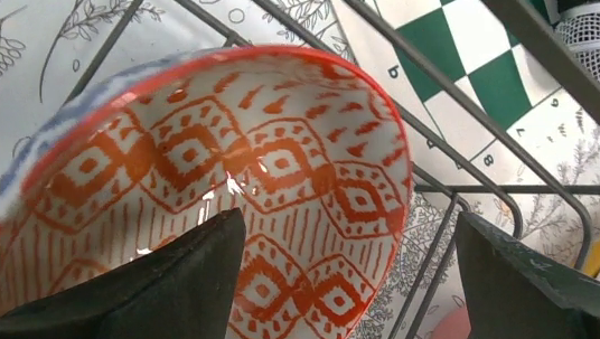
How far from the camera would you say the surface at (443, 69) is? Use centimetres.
23.6 cm
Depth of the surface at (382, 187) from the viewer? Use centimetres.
14.2 cm
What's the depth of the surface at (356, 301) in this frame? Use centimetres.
15.0 cm
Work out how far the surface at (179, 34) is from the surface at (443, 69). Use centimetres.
12.7 cm
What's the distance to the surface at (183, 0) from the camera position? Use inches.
7.3 in
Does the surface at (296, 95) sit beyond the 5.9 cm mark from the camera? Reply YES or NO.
YES
